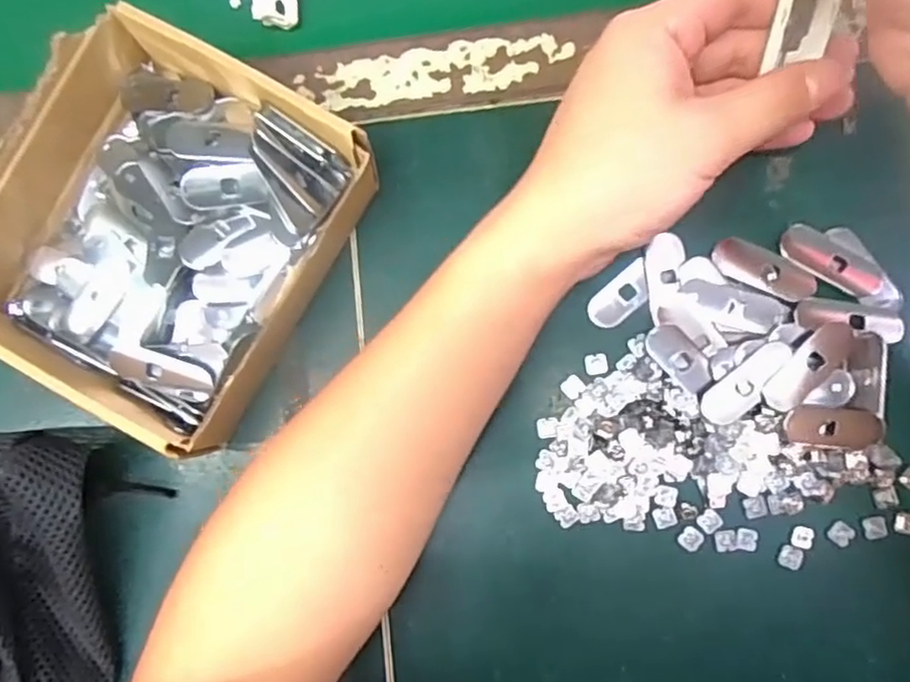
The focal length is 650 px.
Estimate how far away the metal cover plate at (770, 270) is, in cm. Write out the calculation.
Edges: (713, 248), (816, 292)
Real span ≈ 5.6 cm
Span in pixels = √((816 − 713)² + (292 − 248)²) = 112 px
Depth = focal length × real span ÷ span in pixels = 650 × 5.6 ÷ 112 = 32.5 cm
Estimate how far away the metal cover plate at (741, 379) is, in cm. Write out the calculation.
Edges: (705, 419), (791, 348)
Real span ≈ 5.4 cm
Span in pixels = √((791 − 705)² + (419 − 348)²) = 112 px
Depth = focal length × real span ÷ span in pixels = 650 × 5.4 ÷ 112 = 31.3 cm
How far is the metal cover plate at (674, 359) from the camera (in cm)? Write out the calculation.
Edges: (652, 329), (707, 388)
Real span ≈ 4.0 cm
Span in pixels = √((707 − 652)² + (388 − 329)²) = 81 px
Depth = focal length × real span ÷ span in pixels = 650 × 4.0 ÷ 81 = 32.1 cm
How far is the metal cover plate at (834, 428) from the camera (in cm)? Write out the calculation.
Edges: (782, 426), (884, 431)
Real span ≈ 4.9 cm
Span in pixels = √((884 − 782)² + (431 − 426)²) = 102 px
Depth = focal length × real span ÷ span in pixels = 650 × 4.9 ÷ 102 = 31.2 cm
